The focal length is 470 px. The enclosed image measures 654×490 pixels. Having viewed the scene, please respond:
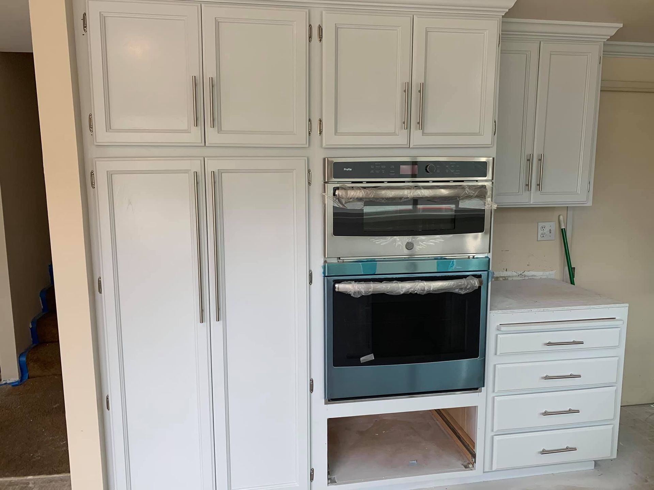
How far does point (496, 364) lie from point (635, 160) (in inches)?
68.8

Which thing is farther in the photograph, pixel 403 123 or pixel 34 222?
pixel 34 222

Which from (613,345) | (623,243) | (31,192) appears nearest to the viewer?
(613,345)

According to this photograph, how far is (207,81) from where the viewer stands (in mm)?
1884

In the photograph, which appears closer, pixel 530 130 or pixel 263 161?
pixel 263 161

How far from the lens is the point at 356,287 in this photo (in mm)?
2051

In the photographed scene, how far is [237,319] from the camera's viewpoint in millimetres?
2037

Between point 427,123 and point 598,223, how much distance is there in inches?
64.4

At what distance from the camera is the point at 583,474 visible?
244cm

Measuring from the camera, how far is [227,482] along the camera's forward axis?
2.12 meters

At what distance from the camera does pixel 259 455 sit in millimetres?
2131

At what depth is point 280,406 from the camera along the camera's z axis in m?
2.12

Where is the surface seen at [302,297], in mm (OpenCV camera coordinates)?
(-109, 233, 2068)

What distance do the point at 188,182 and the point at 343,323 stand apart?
0.90 metres

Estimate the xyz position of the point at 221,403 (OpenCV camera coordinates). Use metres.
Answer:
(-0.47, 0.70, 2.06)

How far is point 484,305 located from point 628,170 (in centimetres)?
159

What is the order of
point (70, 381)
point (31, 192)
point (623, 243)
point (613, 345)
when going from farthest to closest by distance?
point (31, 192) → point (623, 243) → point (613, 345) → point (70, 381)

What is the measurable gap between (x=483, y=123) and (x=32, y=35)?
6.13 feet

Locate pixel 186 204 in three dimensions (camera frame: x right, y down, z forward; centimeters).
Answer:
(-58, -17, 194)

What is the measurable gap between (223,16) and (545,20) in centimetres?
164

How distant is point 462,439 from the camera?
249 cm

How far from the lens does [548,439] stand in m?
2.34
